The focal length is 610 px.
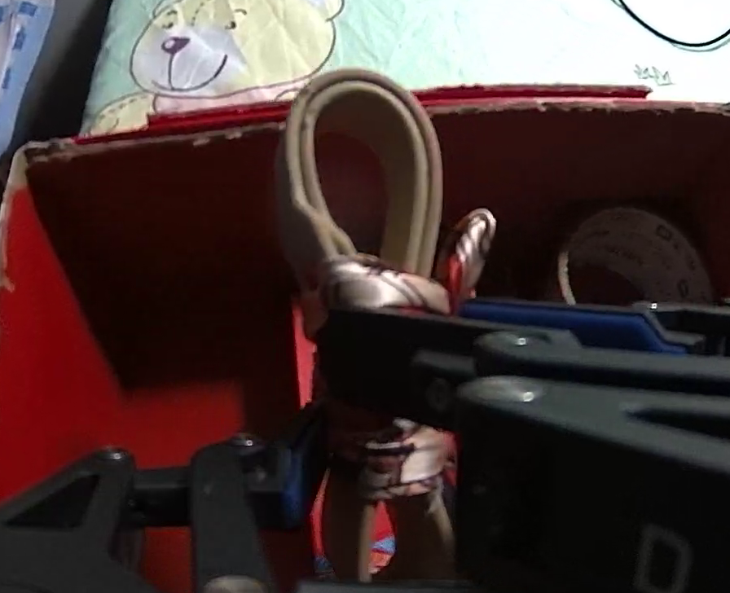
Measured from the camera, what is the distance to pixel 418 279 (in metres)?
0.127

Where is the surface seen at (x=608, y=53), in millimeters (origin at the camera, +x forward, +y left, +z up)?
(405, -182, 184)

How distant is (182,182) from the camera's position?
21.7 centimetres

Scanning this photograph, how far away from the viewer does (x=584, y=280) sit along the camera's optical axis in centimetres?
32.2

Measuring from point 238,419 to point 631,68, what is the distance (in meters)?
0.365

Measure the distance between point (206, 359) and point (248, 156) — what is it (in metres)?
0.125

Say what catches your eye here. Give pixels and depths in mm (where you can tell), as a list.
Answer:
- box [153,233]: 246 mm
- strap [365,168]

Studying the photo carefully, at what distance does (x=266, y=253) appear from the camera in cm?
27.2

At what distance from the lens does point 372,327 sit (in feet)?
0.356

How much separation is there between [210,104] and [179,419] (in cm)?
20.3

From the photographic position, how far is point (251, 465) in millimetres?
106

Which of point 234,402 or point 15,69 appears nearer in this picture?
point 234,402

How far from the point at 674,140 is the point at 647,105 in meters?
0.031

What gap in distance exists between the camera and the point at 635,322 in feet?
0.350

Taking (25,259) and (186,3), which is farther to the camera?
(186,3)

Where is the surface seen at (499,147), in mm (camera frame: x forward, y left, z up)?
(226, -52, 58)

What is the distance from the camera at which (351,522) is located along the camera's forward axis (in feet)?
0.416

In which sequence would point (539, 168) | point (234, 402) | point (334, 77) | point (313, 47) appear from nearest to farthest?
point (334, 77) < point (539, 168) < point (234, 402) < point (313, 47)
